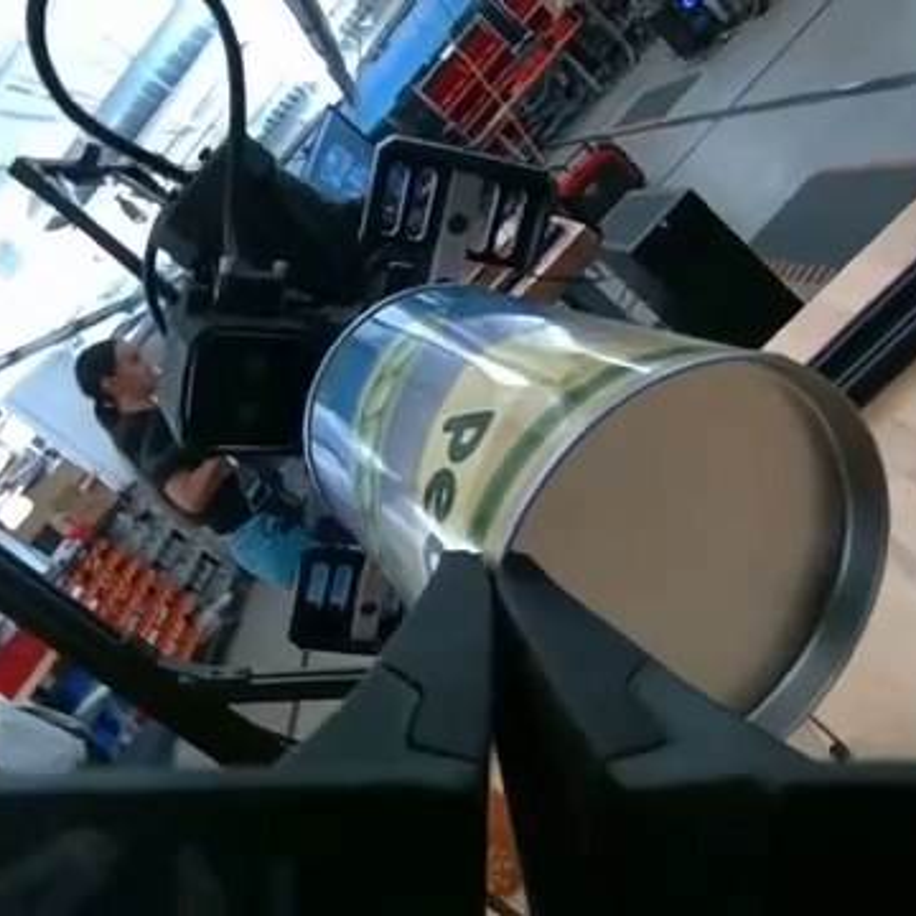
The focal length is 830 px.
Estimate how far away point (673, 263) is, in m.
2.127
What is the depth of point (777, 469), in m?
0.125
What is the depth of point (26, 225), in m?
4.598
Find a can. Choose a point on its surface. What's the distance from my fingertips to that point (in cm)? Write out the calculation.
Where the fingertips would meet: pixel (510, 595), depth ≈ 10.9 cm
Can: pixel (622, 449), depth ≈ 11.7 cm
Forward = object depth − fingertip depth = 11.7 − 10.9 = 0.8 cm
Right of the fingertips ≈ 1.7 cm
Down from the fingertips ≈ -1.9 cm
Straight-line distance = √(forward² + right² + down²) = √(0.8² + 1.7² + (-1.9)²) = 2.7 cm
